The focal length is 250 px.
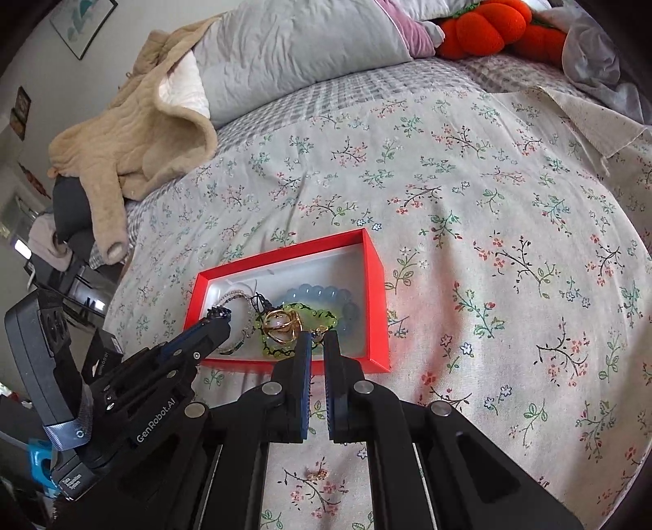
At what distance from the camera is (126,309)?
1.338ft

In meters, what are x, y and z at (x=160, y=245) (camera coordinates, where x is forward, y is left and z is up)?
(0.493, 0.365, 0.070)

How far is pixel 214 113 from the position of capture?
0.599 metres

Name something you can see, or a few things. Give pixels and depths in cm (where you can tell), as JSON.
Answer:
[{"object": "small earring", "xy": [318, 334]}, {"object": "red box", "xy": [376, 285]}, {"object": "beige blanket", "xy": [135, 135], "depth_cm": 68.4}]

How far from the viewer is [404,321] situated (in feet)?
0.620

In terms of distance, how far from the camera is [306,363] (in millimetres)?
97

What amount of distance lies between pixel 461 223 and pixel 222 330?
0.224 m

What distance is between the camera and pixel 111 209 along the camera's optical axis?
0.688 m

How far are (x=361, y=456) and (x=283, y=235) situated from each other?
9.48 inches

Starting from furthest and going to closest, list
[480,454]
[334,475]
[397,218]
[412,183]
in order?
[412,183]
[397,218]
[334,475]
[480,454]

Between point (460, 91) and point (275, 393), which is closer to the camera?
point (275, 393)

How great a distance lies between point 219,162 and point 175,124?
432 mm

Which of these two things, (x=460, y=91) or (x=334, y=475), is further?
(x=460, y=91)

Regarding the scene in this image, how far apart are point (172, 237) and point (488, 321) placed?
55.9cm

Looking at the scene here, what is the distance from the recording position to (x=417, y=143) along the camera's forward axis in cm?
29.3

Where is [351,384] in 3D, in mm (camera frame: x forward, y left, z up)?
(80, -11, -38)

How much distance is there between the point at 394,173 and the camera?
0.950 feet

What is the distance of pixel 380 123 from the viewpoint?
313mm
